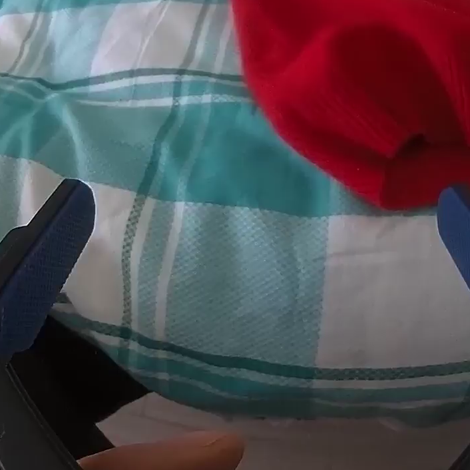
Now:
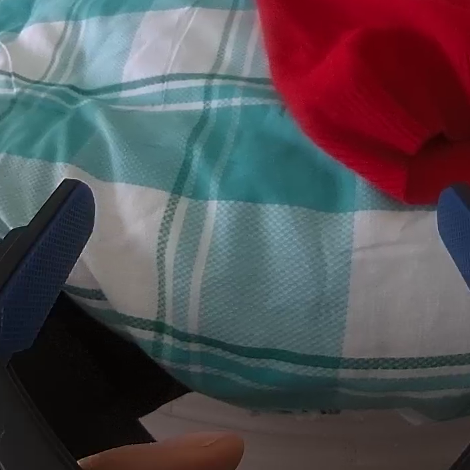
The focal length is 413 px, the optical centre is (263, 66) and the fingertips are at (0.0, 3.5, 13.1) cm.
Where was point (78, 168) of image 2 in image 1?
[42, 165]
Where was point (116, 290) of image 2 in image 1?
[81, 294]
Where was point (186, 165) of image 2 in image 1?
[153, 164]
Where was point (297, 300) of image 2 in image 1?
[268, 308]
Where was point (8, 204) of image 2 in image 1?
out of view
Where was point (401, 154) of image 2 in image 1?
[378, 157]
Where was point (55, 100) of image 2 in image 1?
[22, 93]
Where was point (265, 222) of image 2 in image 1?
[235, 226]
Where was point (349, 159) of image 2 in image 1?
[324, 161]
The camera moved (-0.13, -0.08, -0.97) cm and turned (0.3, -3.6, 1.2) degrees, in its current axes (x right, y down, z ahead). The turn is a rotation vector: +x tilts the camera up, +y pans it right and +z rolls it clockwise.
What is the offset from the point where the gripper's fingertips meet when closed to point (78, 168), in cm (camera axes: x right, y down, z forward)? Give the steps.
In image 1: (42, 165)
Lens distortion: too large to triangulate
Estimated depth: about 22.9 cm
Right of the camera: about -11.3 cm
Down from the camera: about 6.2 cm
From the fingertips = (right, down, depth) - fingertips = (-11.3, 6.2, 22.9) - (0.0, 3.5, 13.1) = (-11.3, 2.7, 9.8) cm
Is that point where the fingertips would close? no
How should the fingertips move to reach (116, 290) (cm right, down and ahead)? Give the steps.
In image 1: (81, 294)
Lens distortion: too large to triangulate
Estimated depth: about 18.7 cm
Right of the camera: about -7.8 cm
Down from the camera: about 12.0 cm
From the fingertips = (right, down, depth) - fingertips = (-7.8, 12.0, 18.7) - (0.0, 3.5, 13.1) = (-7.8, 8.5, 5.6) cm
Is that point where the fingertips would close? no
